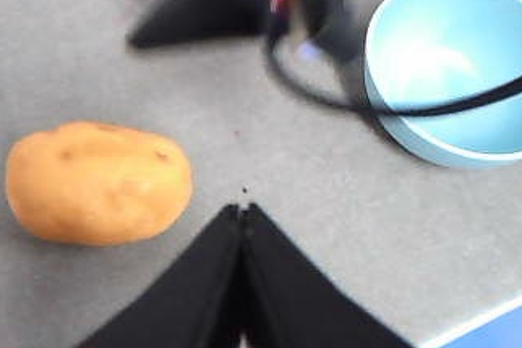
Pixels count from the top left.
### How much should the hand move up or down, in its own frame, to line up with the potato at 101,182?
Go 0.097 m down.

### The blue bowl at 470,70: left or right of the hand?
It's right for the blue bowl at 470,70.

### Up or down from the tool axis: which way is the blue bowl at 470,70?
Move down.

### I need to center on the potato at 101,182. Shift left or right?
For the potato at 101,182, it's left.

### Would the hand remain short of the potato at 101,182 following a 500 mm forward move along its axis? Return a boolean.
false

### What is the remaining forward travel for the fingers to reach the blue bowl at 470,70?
0.330 m more.

